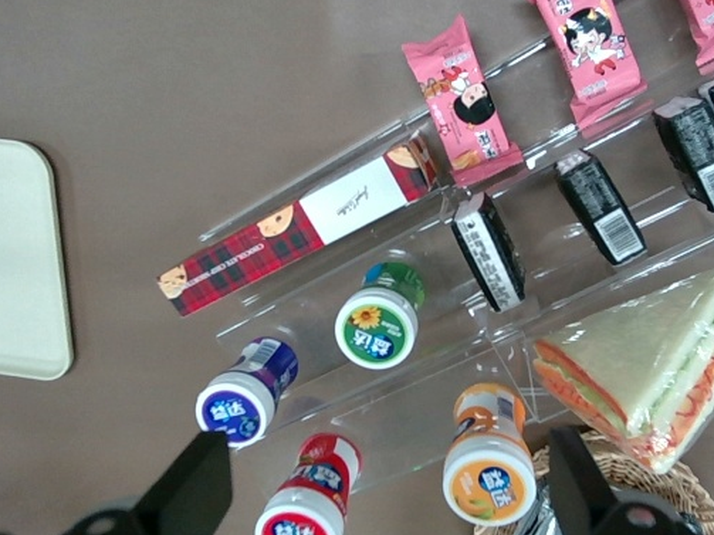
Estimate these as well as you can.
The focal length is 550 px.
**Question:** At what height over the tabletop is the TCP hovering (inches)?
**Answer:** 14.7 inches

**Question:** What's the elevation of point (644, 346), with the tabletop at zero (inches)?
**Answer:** 8.5 inches

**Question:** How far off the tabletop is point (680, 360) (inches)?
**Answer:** 8.8 inches

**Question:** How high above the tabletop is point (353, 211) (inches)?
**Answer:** 4.4 inches

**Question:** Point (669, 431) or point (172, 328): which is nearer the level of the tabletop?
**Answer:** point (172, 328)

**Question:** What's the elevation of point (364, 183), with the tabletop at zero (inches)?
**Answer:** 4.5 inches

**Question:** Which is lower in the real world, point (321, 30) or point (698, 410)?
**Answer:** point (321, 30)

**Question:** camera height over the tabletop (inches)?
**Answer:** 20.0 inches

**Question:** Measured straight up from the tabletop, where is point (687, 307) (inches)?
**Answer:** 7.7 inches

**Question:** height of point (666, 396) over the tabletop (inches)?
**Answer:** 9.5 inches

